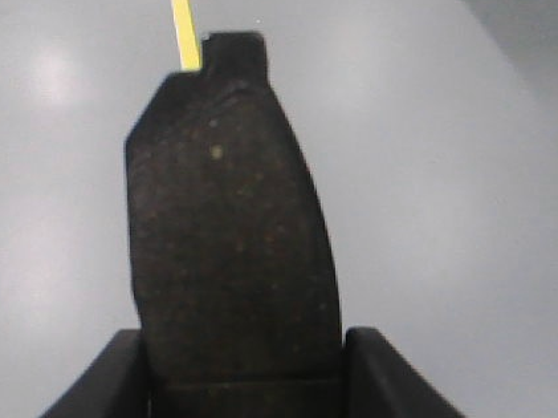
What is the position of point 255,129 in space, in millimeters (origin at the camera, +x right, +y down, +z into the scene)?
(-4, -14, 116)

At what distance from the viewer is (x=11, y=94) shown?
5.922 ft

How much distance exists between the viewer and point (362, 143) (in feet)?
5.73

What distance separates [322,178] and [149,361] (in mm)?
1503

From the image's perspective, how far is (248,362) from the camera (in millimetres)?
115

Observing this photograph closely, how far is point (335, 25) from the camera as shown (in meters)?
2.18

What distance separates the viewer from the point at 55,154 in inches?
64.23

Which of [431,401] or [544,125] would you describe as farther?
[544,125]

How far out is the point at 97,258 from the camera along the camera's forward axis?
1.40 meters

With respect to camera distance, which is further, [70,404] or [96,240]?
[96,240]

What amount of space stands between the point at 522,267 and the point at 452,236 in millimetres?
161

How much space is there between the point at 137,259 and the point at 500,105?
6.362ft

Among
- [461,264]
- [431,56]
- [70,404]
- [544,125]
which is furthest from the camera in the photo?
[431,56]

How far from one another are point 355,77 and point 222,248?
1.91 meters

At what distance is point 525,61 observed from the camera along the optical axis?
2.09m

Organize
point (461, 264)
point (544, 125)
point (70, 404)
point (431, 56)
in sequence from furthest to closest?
point (431, 56), point (544, 125), point (461, 264), point (70, 404)

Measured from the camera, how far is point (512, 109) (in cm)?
190.1

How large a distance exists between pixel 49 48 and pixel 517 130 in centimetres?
139.0

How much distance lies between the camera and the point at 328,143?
173.8 cm

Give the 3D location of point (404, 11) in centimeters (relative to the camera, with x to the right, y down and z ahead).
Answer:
(43.0, -67.9, 227.4)

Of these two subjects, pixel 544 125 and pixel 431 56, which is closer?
pixel 544 125

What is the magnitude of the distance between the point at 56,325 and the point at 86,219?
294mm

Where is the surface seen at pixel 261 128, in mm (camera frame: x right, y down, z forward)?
(-3, -14, 116)
